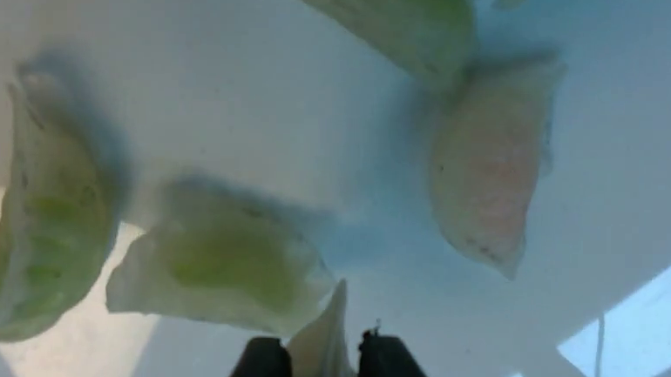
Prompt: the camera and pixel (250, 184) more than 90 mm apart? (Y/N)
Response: Y

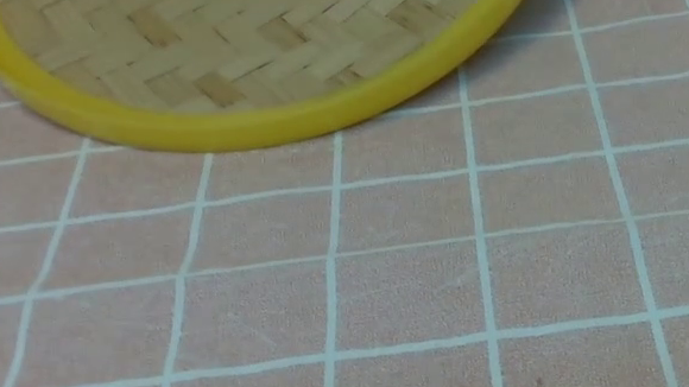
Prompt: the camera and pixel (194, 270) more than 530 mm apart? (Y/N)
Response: N

